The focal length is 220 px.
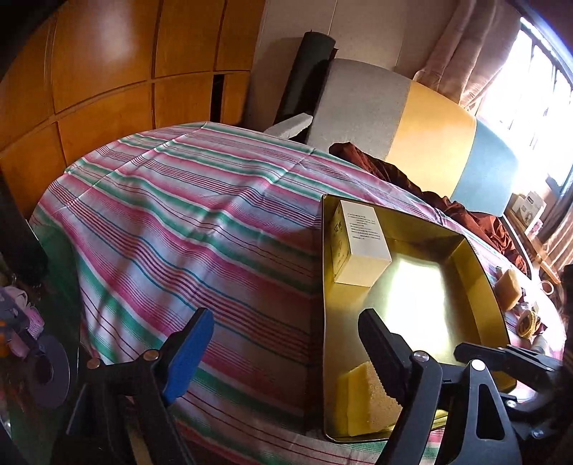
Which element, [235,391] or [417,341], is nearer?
[235,391]

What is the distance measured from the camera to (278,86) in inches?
39.77

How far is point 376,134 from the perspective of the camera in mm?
821

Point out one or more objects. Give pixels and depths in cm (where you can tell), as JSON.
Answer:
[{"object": "yellow sponge", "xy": [364, 401]}, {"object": "striped tablecloth", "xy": [186, 221], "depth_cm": 27.4}, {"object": "brown cloth", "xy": [405, 180], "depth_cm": 52.0}, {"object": "white box", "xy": [362, 247], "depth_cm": 21.9}, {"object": "gold tray", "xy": [480, 272]}]

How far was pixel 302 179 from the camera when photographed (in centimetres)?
39.7

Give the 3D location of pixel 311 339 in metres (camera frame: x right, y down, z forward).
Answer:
(0.025, 0.086, 0.196)

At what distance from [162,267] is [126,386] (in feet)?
0.599

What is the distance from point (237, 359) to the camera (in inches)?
6.74

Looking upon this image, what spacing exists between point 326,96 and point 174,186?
0.850 m

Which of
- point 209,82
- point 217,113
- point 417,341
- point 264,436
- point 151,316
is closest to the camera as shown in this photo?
point 264,436

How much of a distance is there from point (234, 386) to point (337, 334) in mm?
111

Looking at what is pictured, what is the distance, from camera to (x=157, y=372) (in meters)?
0.062

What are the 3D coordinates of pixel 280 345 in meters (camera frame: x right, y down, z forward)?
(-0.004, 0.088, 0.188)

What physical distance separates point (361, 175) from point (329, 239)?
0.846 ft

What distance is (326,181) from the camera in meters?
0.408

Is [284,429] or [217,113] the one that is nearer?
[284,429]

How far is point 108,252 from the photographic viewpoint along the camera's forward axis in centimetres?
21.2

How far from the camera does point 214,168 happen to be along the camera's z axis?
0.383 metres
